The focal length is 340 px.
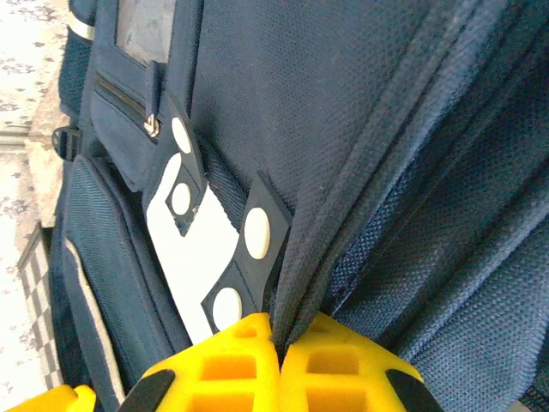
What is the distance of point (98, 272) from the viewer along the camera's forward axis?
231 millimetres

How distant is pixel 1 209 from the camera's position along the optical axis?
0.57m

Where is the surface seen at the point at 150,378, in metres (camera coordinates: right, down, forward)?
(-0.023, 0.032, 0.061)

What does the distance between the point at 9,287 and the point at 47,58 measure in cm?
37.2

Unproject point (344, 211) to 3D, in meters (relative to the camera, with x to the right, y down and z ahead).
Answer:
(0.013, 0.001, 0.066)

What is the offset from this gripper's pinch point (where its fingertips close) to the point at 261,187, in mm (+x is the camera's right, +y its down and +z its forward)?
(-5, -41, 7)

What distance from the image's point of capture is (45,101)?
0.48 m

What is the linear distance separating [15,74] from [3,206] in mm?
236

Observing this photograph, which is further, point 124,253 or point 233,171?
point 124,253

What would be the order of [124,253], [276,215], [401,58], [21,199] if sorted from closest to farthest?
[401,58]
[276,215]
[124,253]
[21,199]

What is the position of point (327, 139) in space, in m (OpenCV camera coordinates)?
(0.011, -0.014, 0.069)

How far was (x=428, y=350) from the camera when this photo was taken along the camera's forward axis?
0.08 m

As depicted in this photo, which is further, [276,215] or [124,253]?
[124,253]

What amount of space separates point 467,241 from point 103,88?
23.5cm

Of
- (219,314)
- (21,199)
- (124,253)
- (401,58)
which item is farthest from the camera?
(21,199)

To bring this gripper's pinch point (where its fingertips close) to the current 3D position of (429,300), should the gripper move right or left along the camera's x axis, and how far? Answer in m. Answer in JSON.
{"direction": "right", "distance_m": 0.033}

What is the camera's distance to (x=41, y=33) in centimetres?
41.5

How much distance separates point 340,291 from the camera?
0.08m

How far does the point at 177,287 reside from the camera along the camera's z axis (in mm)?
154

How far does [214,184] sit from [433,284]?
84mm

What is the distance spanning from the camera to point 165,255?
0.16 meters

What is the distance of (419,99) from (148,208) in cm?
15.0

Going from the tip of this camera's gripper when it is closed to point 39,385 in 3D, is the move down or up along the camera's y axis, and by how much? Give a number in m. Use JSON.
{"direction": "down", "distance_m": 0.257}

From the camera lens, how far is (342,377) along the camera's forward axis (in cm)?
6.1

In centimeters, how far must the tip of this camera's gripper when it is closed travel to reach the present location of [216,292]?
3.9

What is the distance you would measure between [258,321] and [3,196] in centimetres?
68.0
